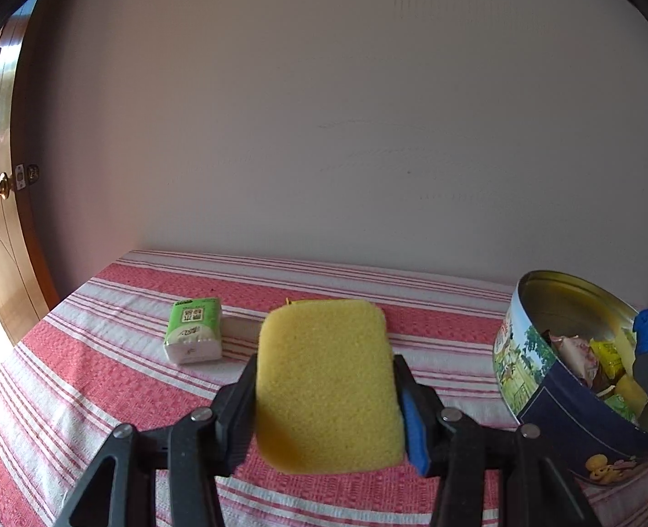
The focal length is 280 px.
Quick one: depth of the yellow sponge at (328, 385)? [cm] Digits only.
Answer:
8.6
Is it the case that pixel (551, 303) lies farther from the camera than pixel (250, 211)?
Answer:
no
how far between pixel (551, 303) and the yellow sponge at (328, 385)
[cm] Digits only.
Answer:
34.8
